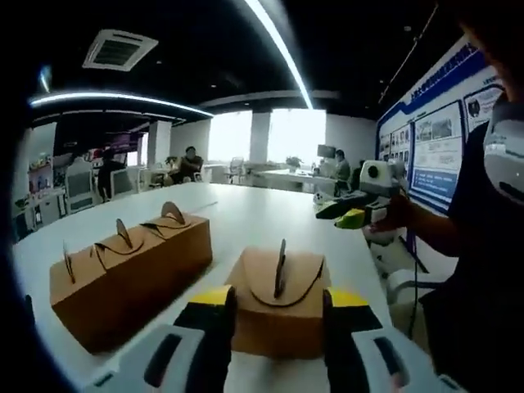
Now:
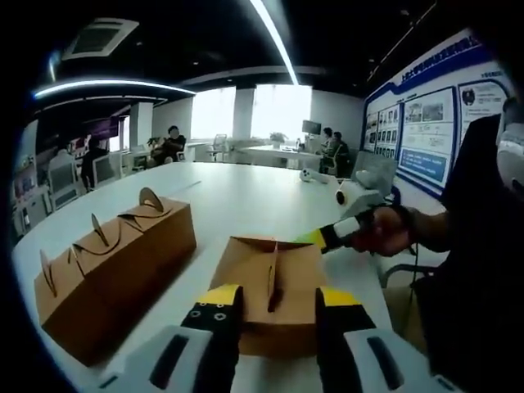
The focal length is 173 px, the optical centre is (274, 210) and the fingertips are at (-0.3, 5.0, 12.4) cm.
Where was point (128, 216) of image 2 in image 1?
[151, 225]
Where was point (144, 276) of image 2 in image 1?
[161, 279]
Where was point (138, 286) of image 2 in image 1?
[154, 288]
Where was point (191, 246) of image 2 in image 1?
[208, 259]
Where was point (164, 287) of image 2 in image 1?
[178, 293]
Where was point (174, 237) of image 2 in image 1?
[193, 248]
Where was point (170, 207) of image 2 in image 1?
[191, 221]
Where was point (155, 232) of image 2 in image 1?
[176, 241]
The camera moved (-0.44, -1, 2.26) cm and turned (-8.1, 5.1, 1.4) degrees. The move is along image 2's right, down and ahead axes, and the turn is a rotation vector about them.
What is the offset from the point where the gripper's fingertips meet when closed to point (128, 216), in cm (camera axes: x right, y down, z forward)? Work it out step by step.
In image 1: (151, 225)
Lens distortion: too large to triangulate
Depth ≈ 18.5 cm
Right of the camera ≈ -21.3 cm
Down from the camera ≈ 0.9 cm
From the fingertips = (right, down, depth) - fingertips = (-21.3, 0.9, 18.5) - (-0.3, 5.0, 12.4) = (-21.0, -4.1, 6.1) cm
Between the fingers? no
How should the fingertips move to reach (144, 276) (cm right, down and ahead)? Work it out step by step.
In image 1: (161, 279)
Lens distortion: significant, but it mostly cancels in the depth
With the camera's turn undone = (161, 279) rotated by (8.1, -5.1, -1.4) degrees = (145, 258)
Shift in y = 258 - 276 = -18 px
Pixels from centre = 258 - 210 = 48 px
Depth = (focal length · move down - pixels from centre · move ahead) / shift = (173 · (-1) - 48 · 2.26) / (-18) = (-173 - 108.48) / (-18) = -281.48 / (-18) = 15.6 cm
Right of the camera ≈ -16.0 cm
Down from the camera ≈ 8.1 cm
From the fingertips = (right, down, depth) - fingertips = (-16.0, 8.1, 15.6) - (-0.3, 5.0, 12.4) = (-15.7, 3.1, 3.2) cm
Between the fingers? no
